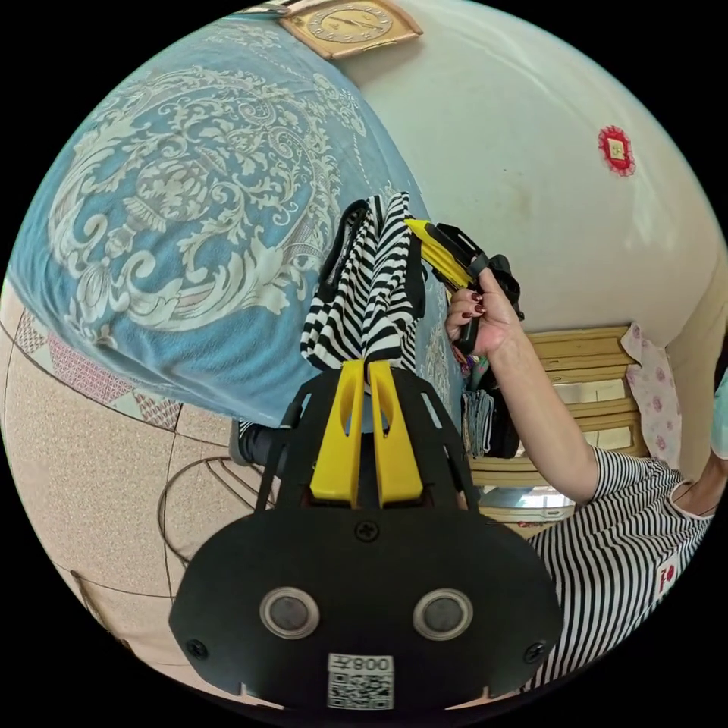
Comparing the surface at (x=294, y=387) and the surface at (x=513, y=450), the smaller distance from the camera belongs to the surface at (x=294, y=387).
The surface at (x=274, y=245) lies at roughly 18.4 cm from the camera.
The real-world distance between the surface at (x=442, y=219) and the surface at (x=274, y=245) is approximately 112.2 cm.
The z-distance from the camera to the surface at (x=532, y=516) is 109.8 cm.
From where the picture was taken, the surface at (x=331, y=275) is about 24.9 cm away.
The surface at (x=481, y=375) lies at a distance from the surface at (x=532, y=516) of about 122.7 cm.
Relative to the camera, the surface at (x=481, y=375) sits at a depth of 132.7 cm.
